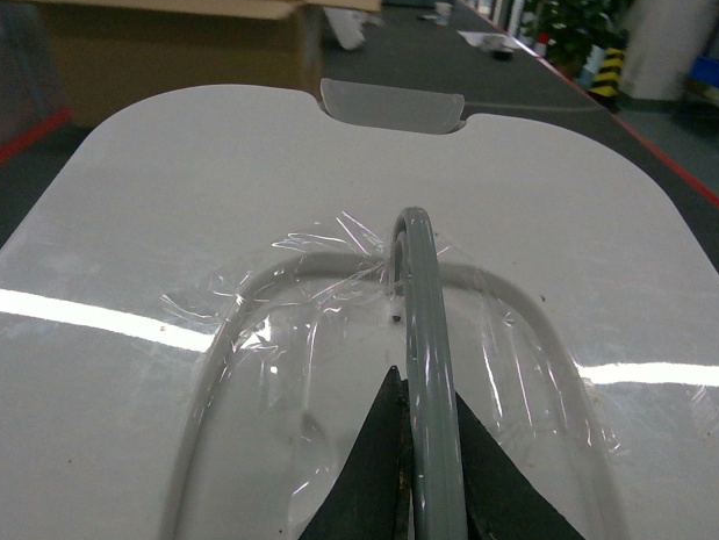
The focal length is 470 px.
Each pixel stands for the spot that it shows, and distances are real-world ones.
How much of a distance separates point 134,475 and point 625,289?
5.96 inches

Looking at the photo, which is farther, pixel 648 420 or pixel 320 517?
pixel 648 420

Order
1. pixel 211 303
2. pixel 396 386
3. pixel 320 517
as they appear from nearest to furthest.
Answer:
pixel 320 517
pixel 396 386
pixel 211 303

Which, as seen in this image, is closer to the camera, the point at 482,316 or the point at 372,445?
the point at 372,445

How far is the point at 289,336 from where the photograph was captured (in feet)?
0.43

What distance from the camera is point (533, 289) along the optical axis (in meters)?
0.15

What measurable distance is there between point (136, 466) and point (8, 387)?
3.9 cm

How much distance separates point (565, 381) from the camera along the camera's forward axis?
126mm

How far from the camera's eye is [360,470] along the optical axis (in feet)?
0.23

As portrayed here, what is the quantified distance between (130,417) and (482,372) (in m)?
0.09

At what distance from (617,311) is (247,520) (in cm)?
12.1

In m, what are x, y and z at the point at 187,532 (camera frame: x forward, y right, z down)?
(0.099, -0.036, 0.056)

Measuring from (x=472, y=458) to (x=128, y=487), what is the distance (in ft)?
0.25

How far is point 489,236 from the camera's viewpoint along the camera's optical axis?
164 mm

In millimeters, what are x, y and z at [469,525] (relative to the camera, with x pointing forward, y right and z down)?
(61, 15, 34)

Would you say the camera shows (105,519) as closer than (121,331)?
Yes

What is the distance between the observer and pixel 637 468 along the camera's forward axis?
111 mm

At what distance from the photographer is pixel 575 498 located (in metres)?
0.11

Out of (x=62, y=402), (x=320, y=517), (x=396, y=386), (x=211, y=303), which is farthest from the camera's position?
(x=211, y=303)

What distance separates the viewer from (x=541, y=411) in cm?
12.0

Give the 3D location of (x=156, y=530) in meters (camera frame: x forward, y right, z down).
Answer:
(0.097, -0.042, 0.054)

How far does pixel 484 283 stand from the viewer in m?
0.15
